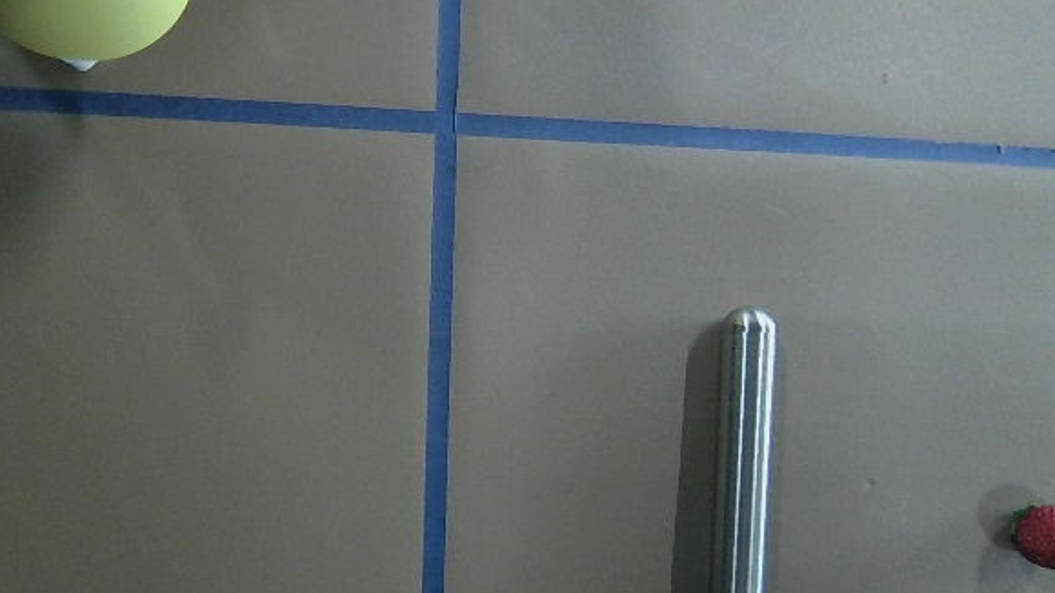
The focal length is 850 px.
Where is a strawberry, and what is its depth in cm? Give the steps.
Location: (1039, 524)
Endpoints: (1040, 506), (1040, 564)
Size in pixels = 564 - 506 = 58 px
Physical size ≈ 2.7 cm
Distance from the camera = focal length * physical size / size in pixels = 850 * 2.7 / 58 = 39.6 cm
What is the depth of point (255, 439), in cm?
36.6
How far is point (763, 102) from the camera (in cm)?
38.8
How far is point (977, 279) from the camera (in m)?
0.40
